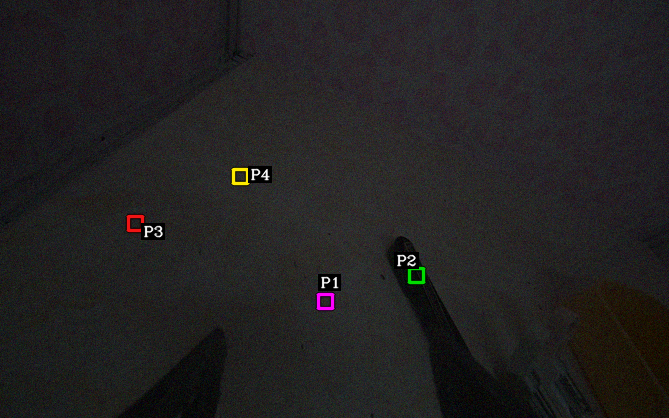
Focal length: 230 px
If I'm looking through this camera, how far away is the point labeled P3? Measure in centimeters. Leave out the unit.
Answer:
22.6
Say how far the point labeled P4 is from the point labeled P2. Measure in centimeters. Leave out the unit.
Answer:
24.4
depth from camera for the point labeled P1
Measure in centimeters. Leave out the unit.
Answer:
24.2
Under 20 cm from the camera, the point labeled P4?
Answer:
no
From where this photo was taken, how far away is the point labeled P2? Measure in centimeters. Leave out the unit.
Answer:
26.7
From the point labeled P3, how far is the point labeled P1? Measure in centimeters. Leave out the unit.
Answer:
20.0
